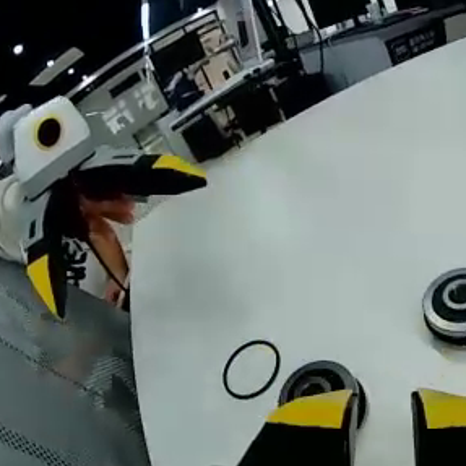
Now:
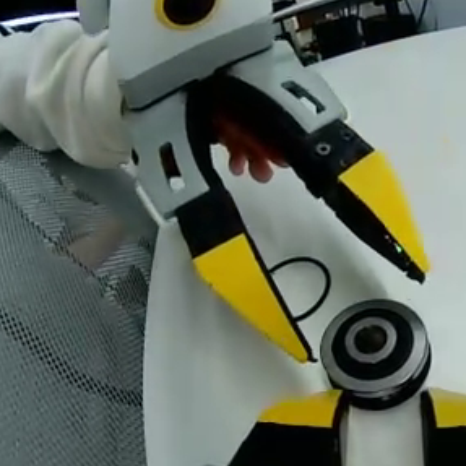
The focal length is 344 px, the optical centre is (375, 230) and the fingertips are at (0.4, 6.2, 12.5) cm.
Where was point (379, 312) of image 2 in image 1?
[315, 372]
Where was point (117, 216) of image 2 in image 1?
[86, 332]
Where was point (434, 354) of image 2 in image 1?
[368, 393]
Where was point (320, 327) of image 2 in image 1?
[275, 394]
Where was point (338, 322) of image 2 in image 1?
[287, 387]
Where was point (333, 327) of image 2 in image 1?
[284, 392]
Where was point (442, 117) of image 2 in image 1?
[345, 187]
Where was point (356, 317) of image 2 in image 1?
[299, 380]
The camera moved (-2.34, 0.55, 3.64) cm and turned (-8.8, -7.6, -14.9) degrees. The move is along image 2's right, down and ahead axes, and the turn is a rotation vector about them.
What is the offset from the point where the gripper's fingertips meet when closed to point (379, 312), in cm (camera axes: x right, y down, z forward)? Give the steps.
Same point in image 1: (315, 372)
Lens distortion: too large to triangulate
Estimated depth ≈ 13.3 cm
Right of the camera = (x − centre x) × depth / focal length = (379 − 375) × 13.3 / 344 = 0.2 cm
Down from the camera = (y − centre y) × depth / focal length = (312 − 230) × 13.3 / 344 = 3.2 cm
Offset = (right, down, depth) − fingertips = (0.2, 3.2, 13.3) − (0.4, 6.2, 12.5) = (-0.2, -3.0, 0.8) cm
Would closing now pinch that exact spot? no
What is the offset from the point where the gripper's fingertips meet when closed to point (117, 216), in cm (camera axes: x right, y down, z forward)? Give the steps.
Same point in image 1: (86, 332)
Lens distortion: too large to triangulate
Estimated depth ≈ 23.7 cm
Right of the camera ≈ -22.3 cm
Down from the camera ≈ -1.2 cm
Offset = (right, down, depth) − fingertips = (-22.3, -1.2, 23.7) − (0.4, 6.2, 12.5) = (-22.7, -7.4, 11.2) cm
Would closing now pinch that exact spot? no
